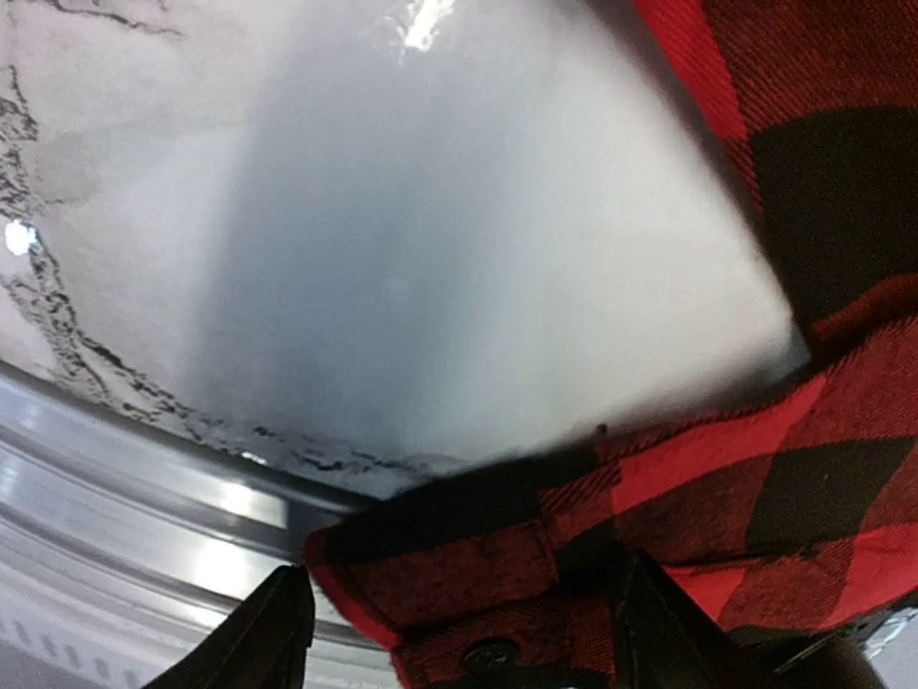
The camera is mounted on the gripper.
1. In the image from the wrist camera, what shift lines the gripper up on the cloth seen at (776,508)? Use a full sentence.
Relative to where the gripper currently aims, the cloth seen at (776,508) lies 72 millimeters to the right and 15 millimeters up.
